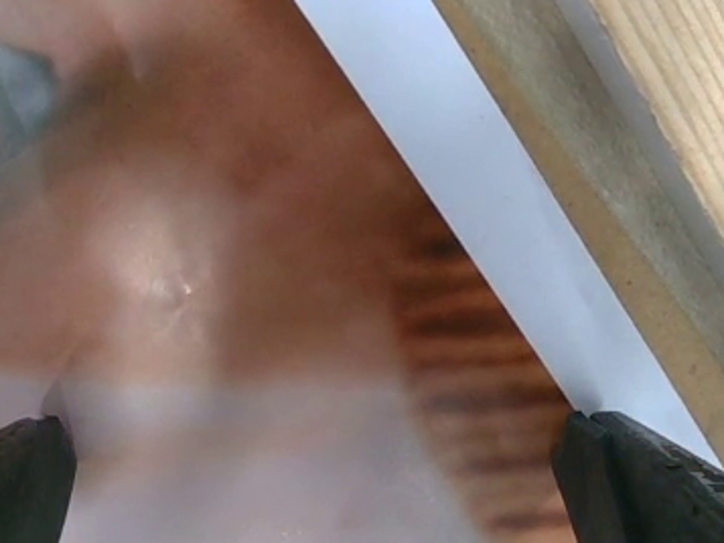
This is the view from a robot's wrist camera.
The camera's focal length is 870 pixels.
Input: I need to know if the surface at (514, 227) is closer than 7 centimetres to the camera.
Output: no
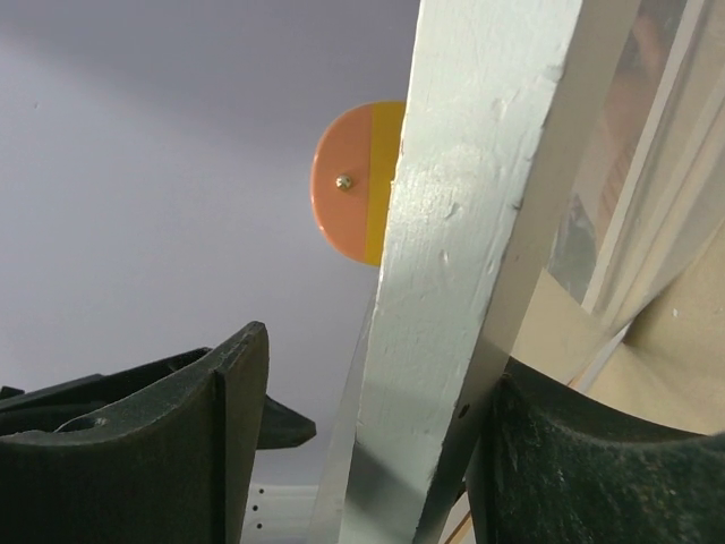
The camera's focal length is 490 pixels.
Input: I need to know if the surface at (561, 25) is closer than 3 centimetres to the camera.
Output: no
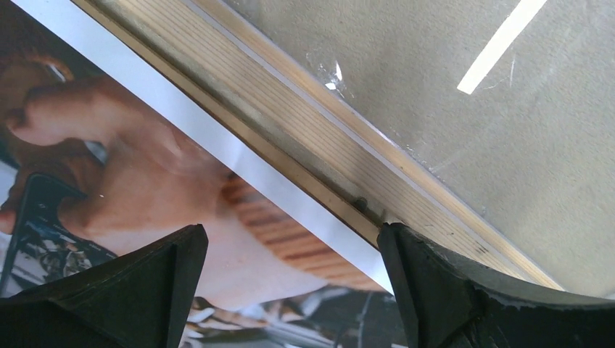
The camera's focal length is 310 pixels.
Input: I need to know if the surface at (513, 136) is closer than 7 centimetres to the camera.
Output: no
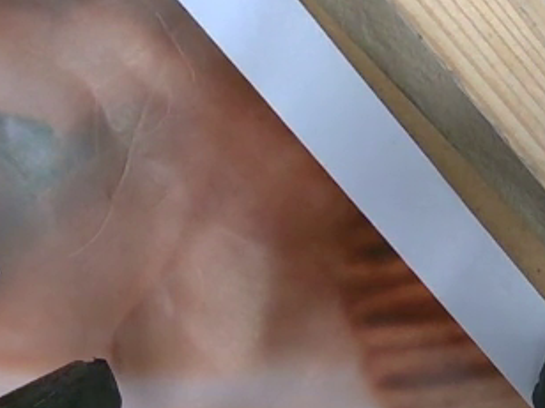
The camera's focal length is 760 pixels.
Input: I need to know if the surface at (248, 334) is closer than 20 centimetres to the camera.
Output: yes
